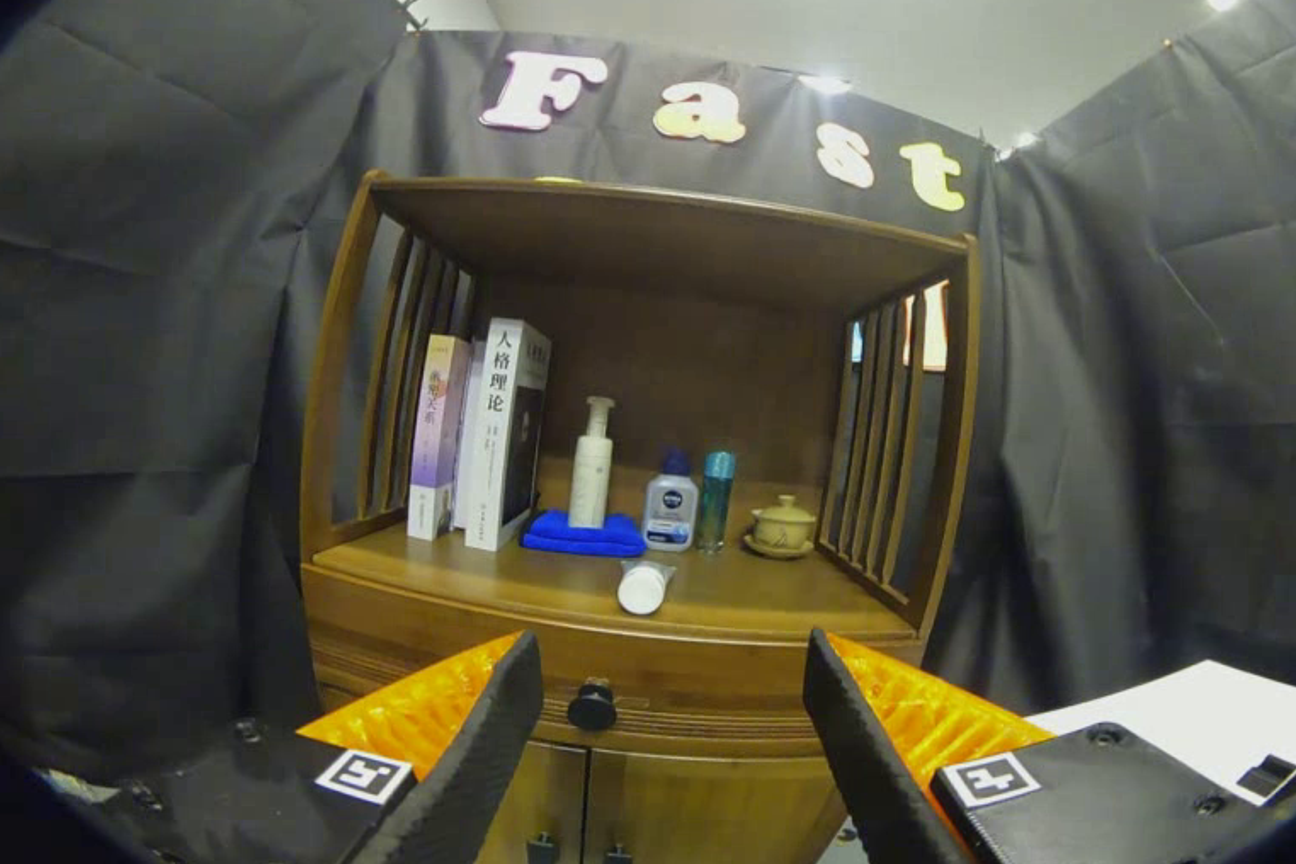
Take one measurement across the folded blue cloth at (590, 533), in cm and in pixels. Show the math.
Actual span ≈ 13.0 cm
Edges: (527, 529), (644, 538)
Span in pixels = √((644 − 527)² + (538 − 529)²) = 117 px
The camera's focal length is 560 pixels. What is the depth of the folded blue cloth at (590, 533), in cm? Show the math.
Distance = focal length × actual span / span in pixels = 560 × 13.0 / 117 = 62.2 cm
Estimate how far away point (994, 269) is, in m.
1.339
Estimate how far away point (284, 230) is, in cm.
84.4
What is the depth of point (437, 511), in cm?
53.5
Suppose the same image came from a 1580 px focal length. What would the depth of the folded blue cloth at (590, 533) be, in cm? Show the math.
Distance = focal length × actual span / span in pixels = 1580 × 13.0 / 117 = 175.6 cm
